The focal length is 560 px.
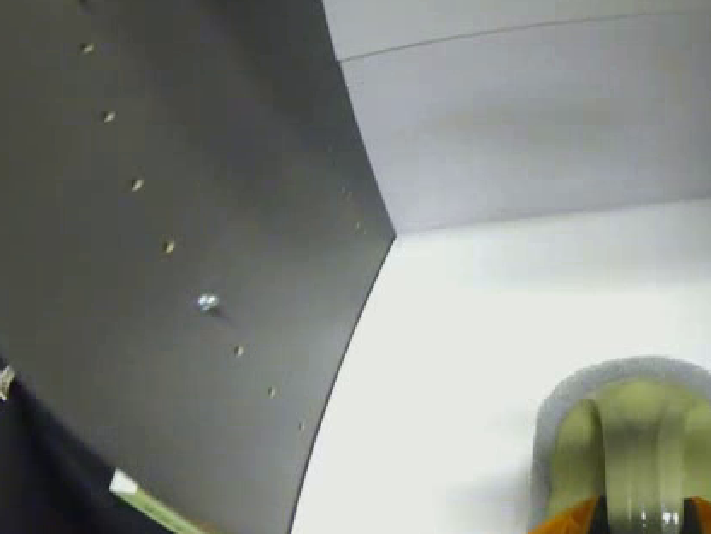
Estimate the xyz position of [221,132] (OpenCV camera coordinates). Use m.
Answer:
(-0.075, -0.073, 0.276)

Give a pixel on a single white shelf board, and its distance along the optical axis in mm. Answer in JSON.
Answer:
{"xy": [602, 315], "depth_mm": 295}

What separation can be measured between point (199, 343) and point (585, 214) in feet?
0.96

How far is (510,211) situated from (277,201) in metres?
0.19

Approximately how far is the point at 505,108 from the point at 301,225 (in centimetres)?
16.3

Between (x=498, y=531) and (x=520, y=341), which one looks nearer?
(x=498, y=531)

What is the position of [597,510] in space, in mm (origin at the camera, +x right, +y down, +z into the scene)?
(56, 75, 125)

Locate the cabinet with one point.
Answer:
[144,144]

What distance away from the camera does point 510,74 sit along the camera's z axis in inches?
13.65

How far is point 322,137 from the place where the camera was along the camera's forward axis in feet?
1.20

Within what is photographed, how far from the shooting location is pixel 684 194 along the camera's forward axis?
35.4 centimetres

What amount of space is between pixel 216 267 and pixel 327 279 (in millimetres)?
106

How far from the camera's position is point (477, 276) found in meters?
0.37

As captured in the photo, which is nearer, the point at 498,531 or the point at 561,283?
the point at 498,531

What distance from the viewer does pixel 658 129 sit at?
1.091 feet

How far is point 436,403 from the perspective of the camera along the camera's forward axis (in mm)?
294

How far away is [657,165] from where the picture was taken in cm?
34.9

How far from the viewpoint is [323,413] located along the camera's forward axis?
0.33m
